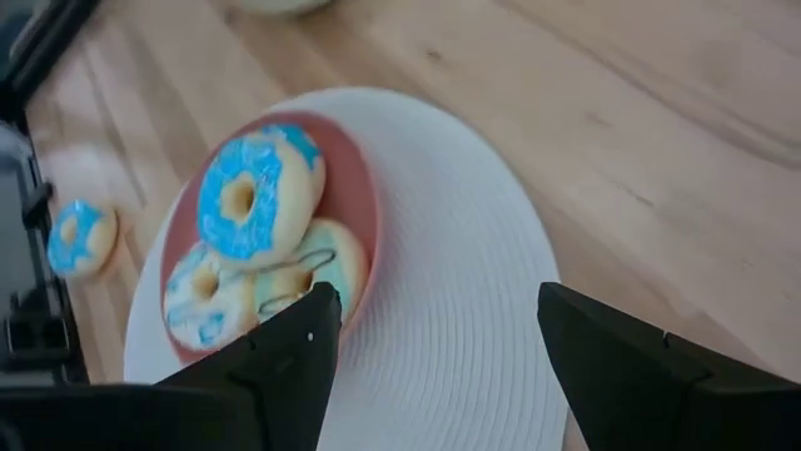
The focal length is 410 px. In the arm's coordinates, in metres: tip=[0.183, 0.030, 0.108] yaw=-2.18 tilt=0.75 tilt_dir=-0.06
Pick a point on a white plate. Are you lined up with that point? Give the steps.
White plate: at (446, 386)
Spot straight below the gripper: (521, 317)
Error right in the picture ≈ -0.044 m
Error up in the picture ≈ -0.037 m
Picture right, in the arm's axes = (cos(yaw), sin(yaw)) = (cos(-2.18), sin(-2.18)) = (-0.572, -0.820)
Picture up, in the arm's axes = (-sin(yaw), cos(yaw)) = (0.820, -0.572)
Move = error right × picture right + error up × picture up = -0.044 × (-0.572, -0.820) + (-0.037) × (0.820, -0.572) = (-0.005, 0.057) m
New position = tip + move = (0.183, 0.030) + (-0.005, 0.057) = (0.178, 0.087) m
Length of the move = √((-0.005)² + 0.057²) = 0.057 m
Lined up (within 0.02 m)? 0.057 ≥ 0.02, so no
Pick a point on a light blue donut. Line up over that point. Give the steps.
Light blue donut: at (65, 252)
Spot straight below the gripper: (521, 317)
Error right in the picture ≈ -0.427 m
Error up in the picture ≈ 0.069 m
Picture right, in the arm's axes = (cos(yaw), sin(yaw)) = (cos(-2.18), sin(-2.18)) = (-0.572, -0.820)
Picture up, in the arm's axes = (-sin(yaw), cos(yaw)) = (0.820, -0.572)
Move = error right × picture right + error up × picture up = -0.427 × (-0.572, -0.820) + 0.069 × (0.820, -0.572) = (0.301, 0.311) m
New position = tip + move = (0.183, 0.030) + (0.301, 0.311) = (0.484, 0.341) m
Length of the move = √(0.301² + 0.311²) = 0.433 m
Already lined up (within 0.02 m)? 0.433 ≥ 0.02, so no
